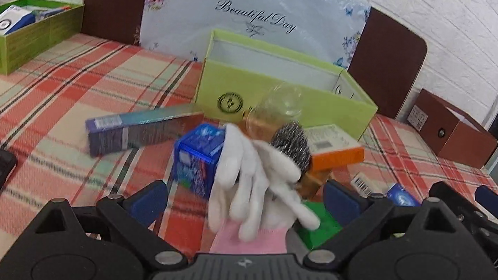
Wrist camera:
The longest visible dimension of the blue box at pixel 198,158 is 6.7 centimeters.
Between the long purple box at pixel 137,132 and the pink cuff, the object deeper in the scene is the long purple box.
As the crow flies, the orange box at pixel 335,150 to the open light-green box at pixel 327,107 is 9.7 centimeters.
The estimated depth of the steel scourer from the camera is 26.3 centimeters.
